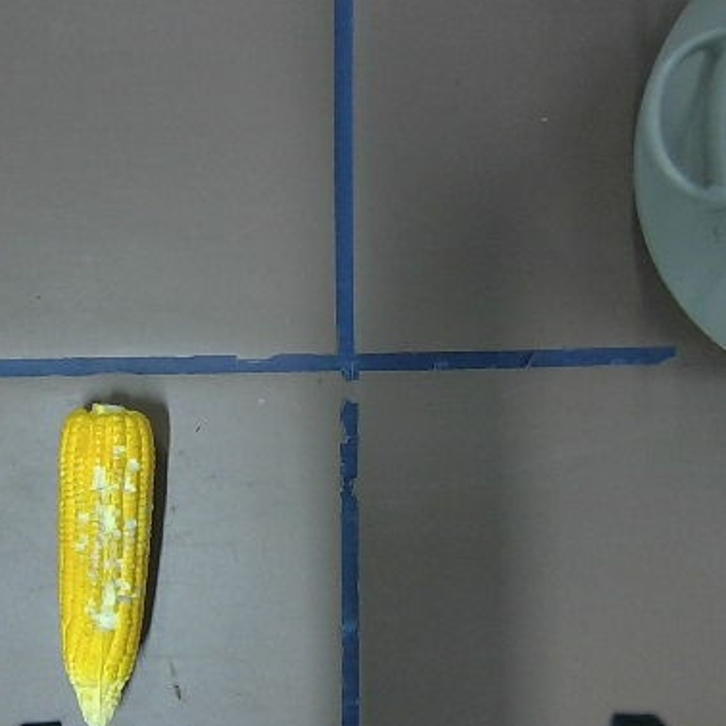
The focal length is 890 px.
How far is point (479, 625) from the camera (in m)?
0.524
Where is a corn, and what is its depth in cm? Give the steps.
Location: (108, 440)
Endpoints: (106, 406), (106, 725)
Apparent size = 725 − 406 = 319 px
Real size ≈ 18.3 cm
Distance = focal length × real size / apparent size = 890 × 18.3 / 319 = 51.1 cm
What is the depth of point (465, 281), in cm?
50.0
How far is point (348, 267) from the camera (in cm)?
50.0
